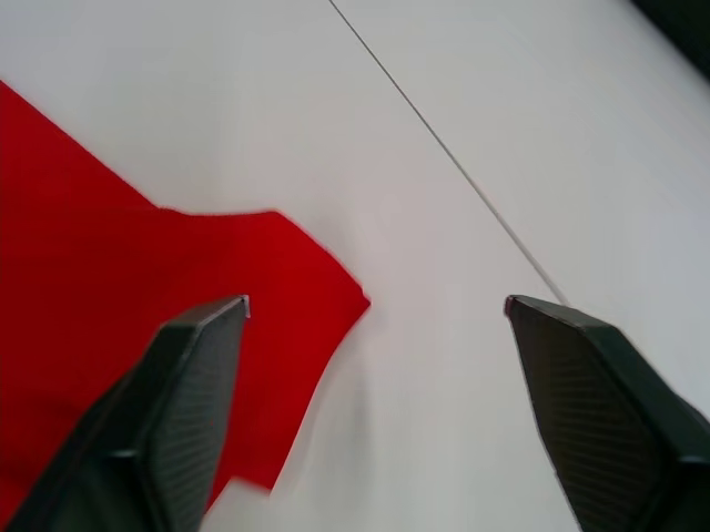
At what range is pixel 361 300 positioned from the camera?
0.587 ft

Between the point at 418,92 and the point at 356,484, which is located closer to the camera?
the point at 356,484

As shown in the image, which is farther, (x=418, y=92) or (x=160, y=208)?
(x=418, y=92)

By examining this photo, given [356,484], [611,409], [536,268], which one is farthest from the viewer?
[536,268]

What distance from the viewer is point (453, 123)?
9.56 inches

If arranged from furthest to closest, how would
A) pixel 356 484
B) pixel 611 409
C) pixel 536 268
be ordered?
pixel 536 268, pixel 356 484, pixel 611 409

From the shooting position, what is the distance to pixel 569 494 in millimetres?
72

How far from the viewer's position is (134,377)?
0.062 metres

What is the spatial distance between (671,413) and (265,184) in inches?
6.61

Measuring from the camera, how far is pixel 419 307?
0.184 meters

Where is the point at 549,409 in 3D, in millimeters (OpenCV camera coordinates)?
(35, 27, 79)

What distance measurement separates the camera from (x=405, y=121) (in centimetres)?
23.5

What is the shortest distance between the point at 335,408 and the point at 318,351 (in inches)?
0.85

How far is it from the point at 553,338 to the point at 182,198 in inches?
6.02

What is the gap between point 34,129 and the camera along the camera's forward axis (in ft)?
0.578

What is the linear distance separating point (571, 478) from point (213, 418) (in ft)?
0.201

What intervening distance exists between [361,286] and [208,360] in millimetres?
112

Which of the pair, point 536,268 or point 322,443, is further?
point 536,268

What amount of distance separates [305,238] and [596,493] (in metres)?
0.140

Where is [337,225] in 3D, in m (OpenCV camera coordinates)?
(-0.008, -0.016, 0.193)

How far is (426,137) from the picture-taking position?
233 mm

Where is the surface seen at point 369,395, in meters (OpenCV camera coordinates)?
(0.005, 0.050, 0.163)

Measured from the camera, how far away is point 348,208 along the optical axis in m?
0.199
